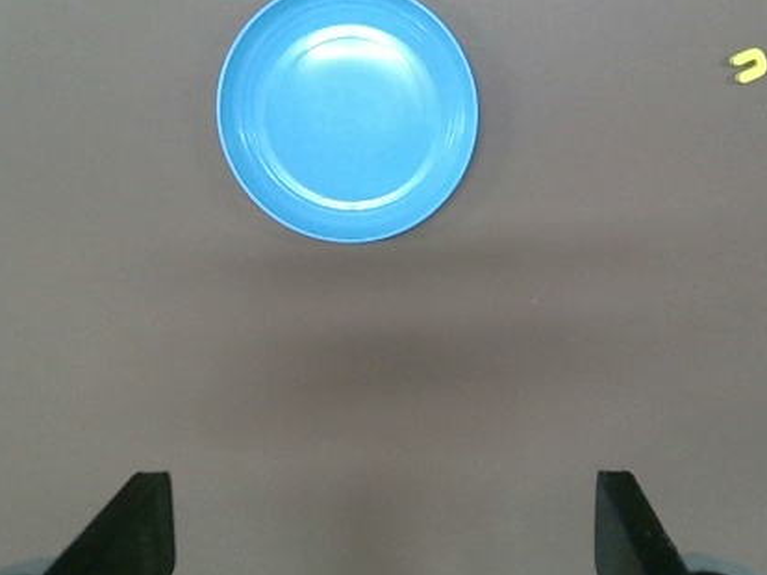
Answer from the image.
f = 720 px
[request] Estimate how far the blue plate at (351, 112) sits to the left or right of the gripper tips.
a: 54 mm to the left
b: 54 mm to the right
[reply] a
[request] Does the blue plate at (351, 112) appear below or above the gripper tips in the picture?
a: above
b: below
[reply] a
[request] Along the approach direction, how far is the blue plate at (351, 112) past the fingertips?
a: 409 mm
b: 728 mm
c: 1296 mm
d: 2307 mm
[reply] a
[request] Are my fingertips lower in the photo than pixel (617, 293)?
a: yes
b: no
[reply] a
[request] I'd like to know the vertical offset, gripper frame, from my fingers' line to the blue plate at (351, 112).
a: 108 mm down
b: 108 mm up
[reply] b
